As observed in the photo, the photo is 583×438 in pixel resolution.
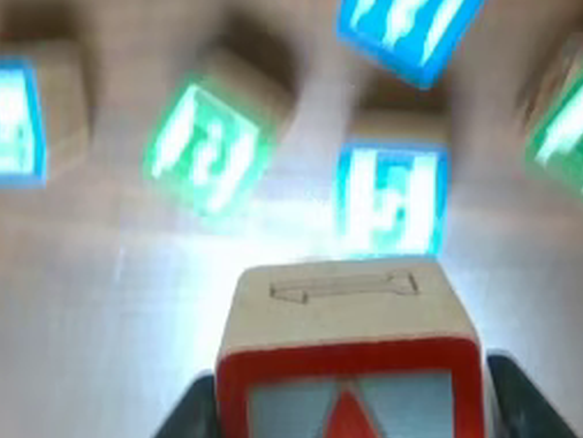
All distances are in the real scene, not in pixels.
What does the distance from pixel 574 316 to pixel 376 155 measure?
9.2 centimetres

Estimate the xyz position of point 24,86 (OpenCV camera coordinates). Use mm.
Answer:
(-74, -37, 210)

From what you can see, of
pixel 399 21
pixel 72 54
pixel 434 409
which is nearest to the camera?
pixel 434 409

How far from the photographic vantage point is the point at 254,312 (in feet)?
0.303

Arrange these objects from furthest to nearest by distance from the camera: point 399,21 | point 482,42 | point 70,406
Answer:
point 70,406 → point 482,42 → point 399,21

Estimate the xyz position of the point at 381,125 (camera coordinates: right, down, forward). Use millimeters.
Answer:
(28, -29, 226)

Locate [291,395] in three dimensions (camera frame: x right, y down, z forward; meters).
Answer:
(0.000, 0.019, 0.084)

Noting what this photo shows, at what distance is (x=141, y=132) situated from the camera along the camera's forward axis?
0.241 meters

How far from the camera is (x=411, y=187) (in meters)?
0.201

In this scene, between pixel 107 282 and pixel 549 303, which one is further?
pixel 107 282

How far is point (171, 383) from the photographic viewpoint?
27.6 centimetres

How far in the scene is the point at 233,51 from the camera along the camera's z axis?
226 millimetres

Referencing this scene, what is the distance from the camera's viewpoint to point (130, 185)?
249 mm

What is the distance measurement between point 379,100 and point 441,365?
150 mm

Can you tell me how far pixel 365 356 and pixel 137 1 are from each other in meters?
0.172

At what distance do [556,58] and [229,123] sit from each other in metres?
0.094

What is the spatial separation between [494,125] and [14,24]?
15.2 cm

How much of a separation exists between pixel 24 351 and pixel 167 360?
5.4cm

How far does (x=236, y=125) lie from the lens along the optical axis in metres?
0.203

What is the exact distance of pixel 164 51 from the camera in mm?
229

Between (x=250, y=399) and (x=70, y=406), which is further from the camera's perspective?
(x=70, y=406)

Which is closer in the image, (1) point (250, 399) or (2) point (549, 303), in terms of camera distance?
(1) point (250, 399)

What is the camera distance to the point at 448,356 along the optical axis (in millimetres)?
83
